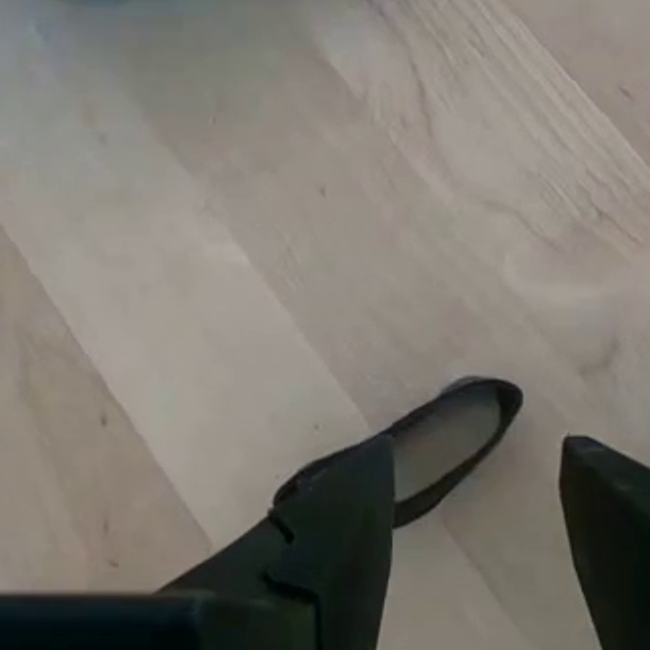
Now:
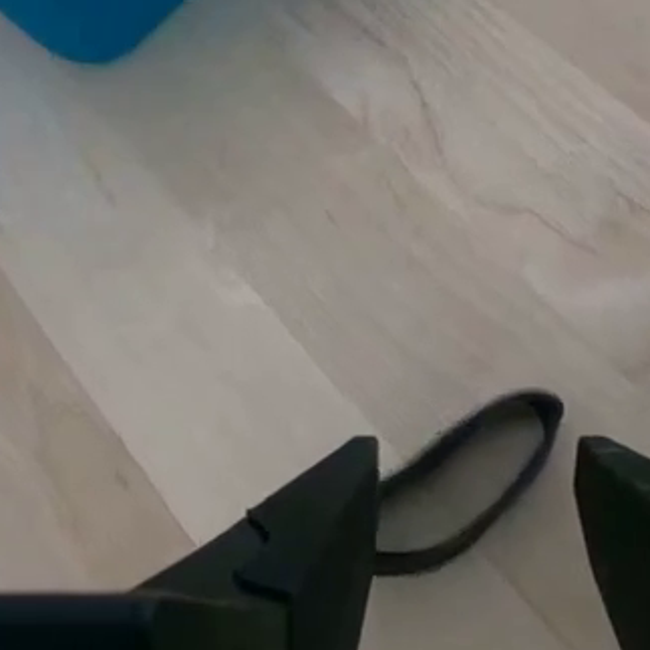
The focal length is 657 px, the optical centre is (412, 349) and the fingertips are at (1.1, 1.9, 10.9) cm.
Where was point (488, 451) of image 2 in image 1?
[448, 424]
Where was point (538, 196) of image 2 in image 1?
[520, 195]
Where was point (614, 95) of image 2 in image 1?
[602, 110]
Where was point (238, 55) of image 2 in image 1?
[240, 6]
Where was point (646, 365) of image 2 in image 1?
[597, 364]
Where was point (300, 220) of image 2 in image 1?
[292, 187]
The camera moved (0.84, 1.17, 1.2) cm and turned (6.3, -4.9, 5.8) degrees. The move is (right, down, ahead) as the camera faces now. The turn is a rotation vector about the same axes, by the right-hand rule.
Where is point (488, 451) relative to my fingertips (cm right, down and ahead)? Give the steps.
In image 1: (448, 424)
Lens distortion: small
Corrected for the turn = (448, 424) rotated by (-6.3, 4.9, -5.8) degrees = (517, 492)
Shift in y = 492 - 451 = 41 px
Pixels from centre = 492 - 349 = 143 px
Depth = (focal length * move down - pixels from centre * move ahead) / shift = (657 * 1.17 - 143 * 1.2) / 41 = (768.69 - 171.6) / 41 = 597.09 / 41 = 14.6 cm
Right of the camera = (x - centre x) * depth / focal length = (488 - 412) * 14.6 / 657 = 1.7 cm
Down from the camera = (y - centre y) * depth / focal length = (451 - 349) * 14.6 / 657 = 2.3 cm
From the fingertips = (right, down, depth) - fingertips = (1.7, 2.3, 14.6) - (1.1, 1.9, 10.9) = (0.6, 0.4, 3.7) cm
Would closing now pinch that exact spot? no
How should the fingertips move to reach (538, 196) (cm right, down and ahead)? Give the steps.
In image 1: (520, 195)
Lens distortion: small
Corrected for the turn = (520, 195) rotated by (-6.3, 4.9, -5.8) degrees = (563, 255)
Shift in y = 255 - 196 = 59 px
Pixels from centre = 255 - 349 = -94 px
Depth = (focal length * move down - pixels from centre * move ahead) / shift = (657 * 1.17 - (-94) * 1.2) / 59 = (768.69 - (-112.8)) / 59 = 881.49 / 59 = 14.9 cm
Right of the camera = (x - centre x) * depth / focal length = (538 - 412) * 14.9 / 657 = 2.9 cm
Down from the camera = (y - centre y) * depth / focal length = (196 - 349) * 14.9 / 657 = -3.5 cm
From the fingertips = (right, down, depth) - fingertips = (2.9, -3.5, 14.9) - (1.1, 1.9, 10.9) = (1.8, -5.4, 4.0) cm
Would closing now pinch that exact spot? no
